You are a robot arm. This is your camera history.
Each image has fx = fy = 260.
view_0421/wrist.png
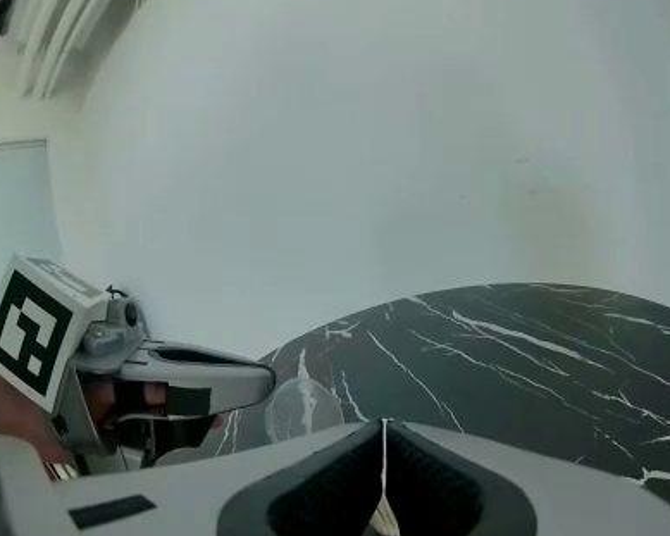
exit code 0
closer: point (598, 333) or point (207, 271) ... point (598, 333)
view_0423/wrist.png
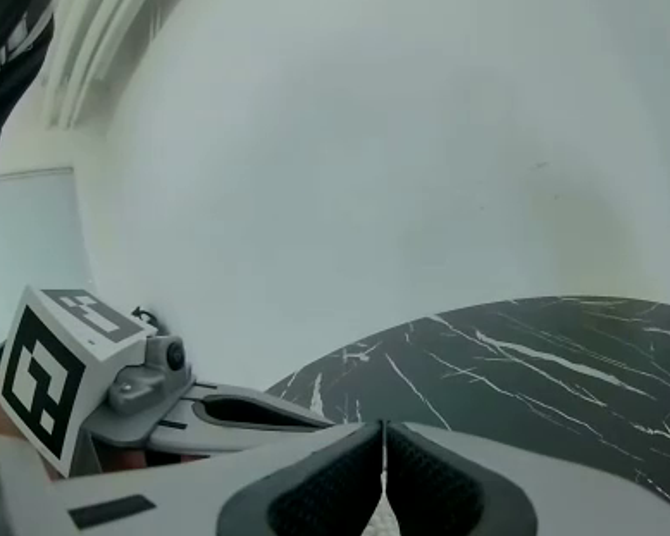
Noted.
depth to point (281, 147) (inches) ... 29.9
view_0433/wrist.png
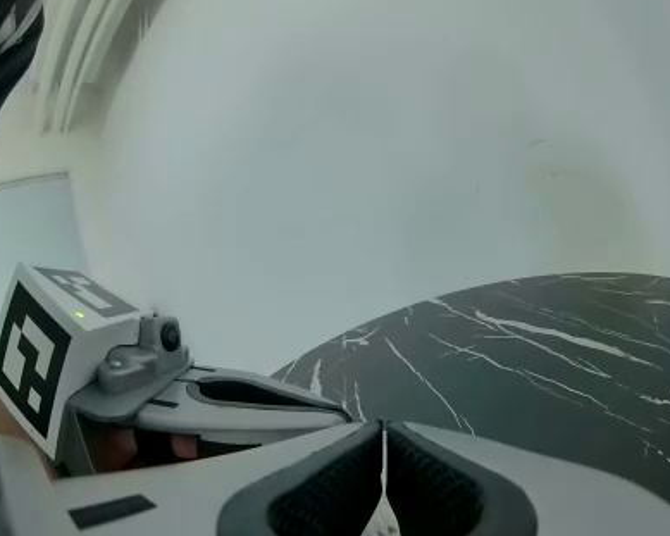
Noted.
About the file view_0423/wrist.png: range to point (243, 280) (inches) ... 36.6
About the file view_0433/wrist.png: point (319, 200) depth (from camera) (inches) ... 28.3
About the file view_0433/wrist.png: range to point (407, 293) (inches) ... 25.4
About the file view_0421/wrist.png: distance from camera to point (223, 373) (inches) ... 6.7
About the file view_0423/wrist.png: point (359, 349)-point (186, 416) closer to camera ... point (186, 416)
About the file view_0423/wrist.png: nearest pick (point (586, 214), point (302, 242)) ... point (586, 214)
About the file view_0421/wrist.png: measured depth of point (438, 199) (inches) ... 22.9
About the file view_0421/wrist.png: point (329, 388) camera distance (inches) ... 13.8
